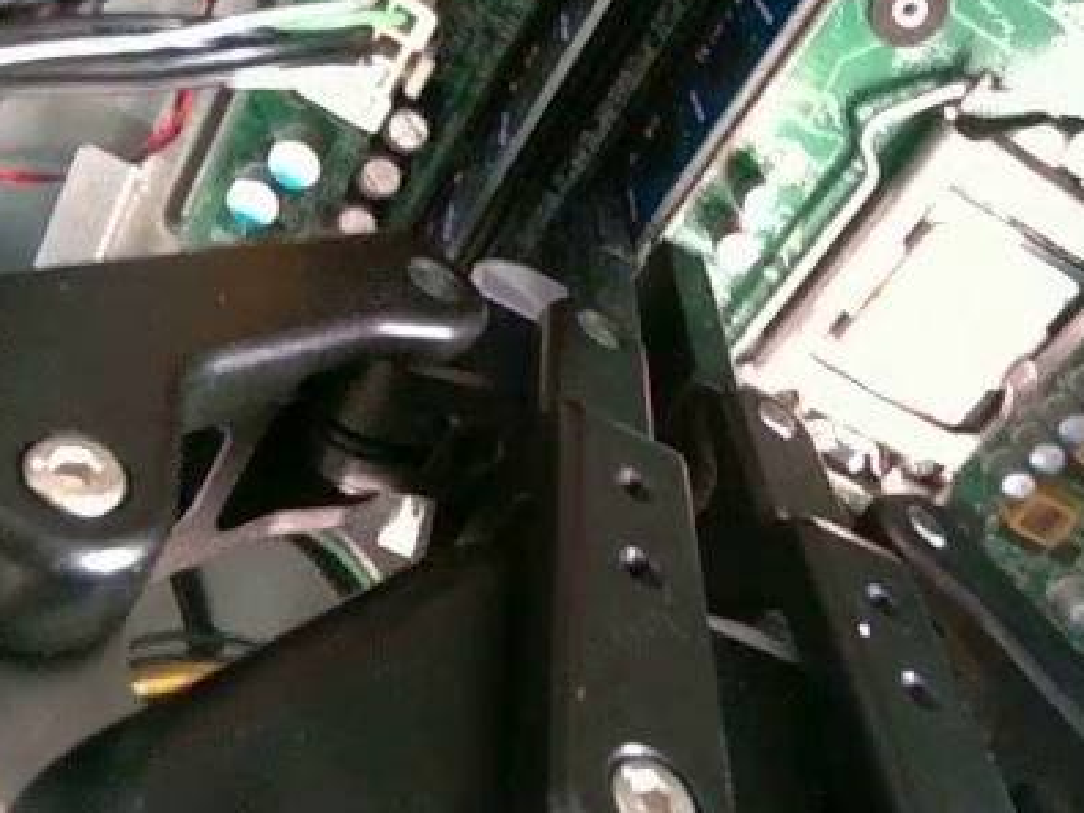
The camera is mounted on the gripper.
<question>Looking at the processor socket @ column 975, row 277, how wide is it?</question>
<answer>Approx. 5.5cm</answer>
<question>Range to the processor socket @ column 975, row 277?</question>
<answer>Approx. 17.8cm</answer>
